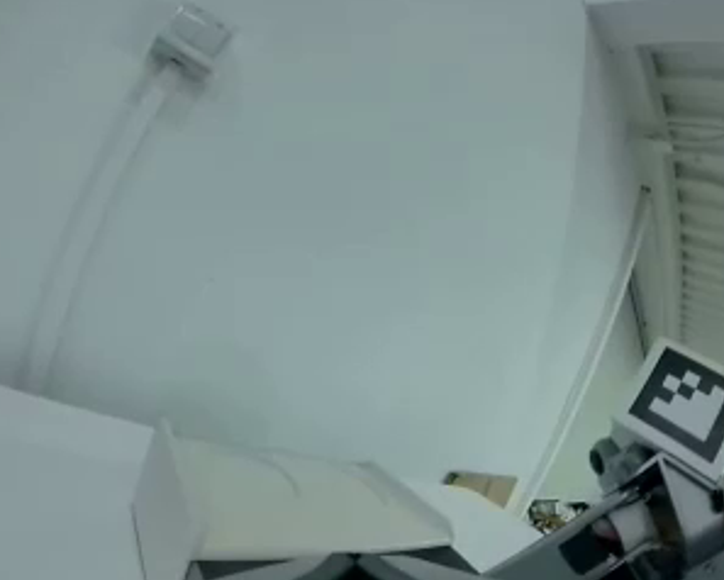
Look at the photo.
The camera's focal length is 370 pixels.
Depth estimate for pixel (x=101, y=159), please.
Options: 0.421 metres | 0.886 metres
0.421 metres
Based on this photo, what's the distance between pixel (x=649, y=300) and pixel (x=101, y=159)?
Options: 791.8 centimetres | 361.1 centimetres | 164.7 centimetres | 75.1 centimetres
361.1 centimetres
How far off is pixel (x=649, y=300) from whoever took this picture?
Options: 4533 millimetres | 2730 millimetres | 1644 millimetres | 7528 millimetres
2730 millimetres
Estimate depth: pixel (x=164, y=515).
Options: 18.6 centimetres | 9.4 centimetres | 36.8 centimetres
18.6 centimetres
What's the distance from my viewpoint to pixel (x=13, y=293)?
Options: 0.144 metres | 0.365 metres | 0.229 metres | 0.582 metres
0.365 metres
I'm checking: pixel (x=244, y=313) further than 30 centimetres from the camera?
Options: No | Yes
Yes
